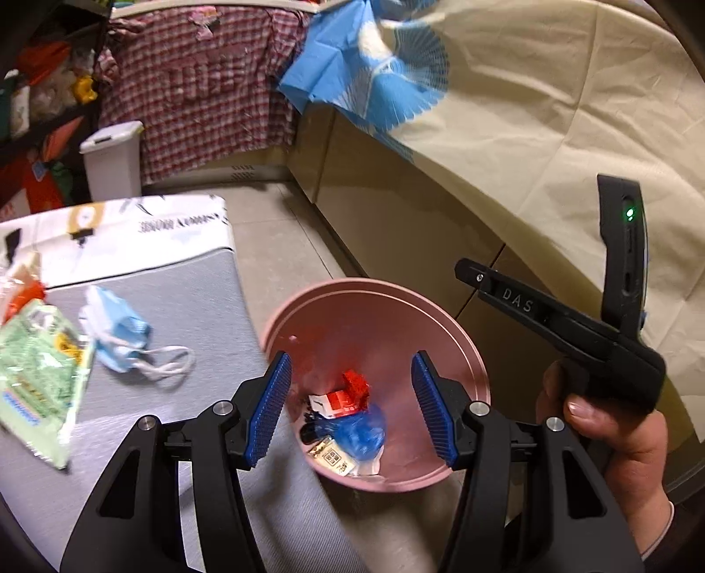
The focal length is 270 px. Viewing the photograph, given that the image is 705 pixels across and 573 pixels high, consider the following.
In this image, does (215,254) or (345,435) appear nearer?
(215,254)

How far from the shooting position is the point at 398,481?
18.5cm

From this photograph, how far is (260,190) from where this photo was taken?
1.06 m

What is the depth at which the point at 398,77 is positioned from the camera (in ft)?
1.17

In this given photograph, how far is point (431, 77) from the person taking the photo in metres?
0.31

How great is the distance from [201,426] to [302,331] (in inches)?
10.45

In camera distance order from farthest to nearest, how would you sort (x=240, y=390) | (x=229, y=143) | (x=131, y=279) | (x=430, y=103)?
(x=229, y=143)
(x=430, y=103)
(x=131, y=279)
(x=240, y=390)

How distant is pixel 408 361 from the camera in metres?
0.39

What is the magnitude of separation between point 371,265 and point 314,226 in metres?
0.40

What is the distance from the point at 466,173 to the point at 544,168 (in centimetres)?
9.8

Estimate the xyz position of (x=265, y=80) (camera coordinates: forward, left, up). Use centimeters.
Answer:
(74.1, 31.6, 74.8)

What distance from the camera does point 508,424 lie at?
65 mm

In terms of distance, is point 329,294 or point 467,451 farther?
point 329,294

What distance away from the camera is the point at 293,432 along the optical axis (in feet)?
0.49

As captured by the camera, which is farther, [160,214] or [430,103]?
[430,103]

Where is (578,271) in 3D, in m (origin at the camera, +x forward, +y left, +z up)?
(0.188, -0.210, 0.014)

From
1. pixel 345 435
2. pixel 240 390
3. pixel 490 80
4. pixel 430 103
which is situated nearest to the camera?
pixel 240 390

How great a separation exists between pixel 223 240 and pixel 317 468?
23.6 centimetres

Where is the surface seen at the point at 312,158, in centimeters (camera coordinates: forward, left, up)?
(82.0, 13.1, 41.9)

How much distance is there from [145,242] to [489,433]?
0.34 metres

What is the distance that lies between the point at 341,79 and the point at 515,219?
533mm

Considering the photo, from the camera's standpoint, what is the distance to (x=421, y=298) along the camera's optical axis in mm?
348

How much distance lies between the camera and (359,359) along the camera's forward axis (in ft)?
1.39
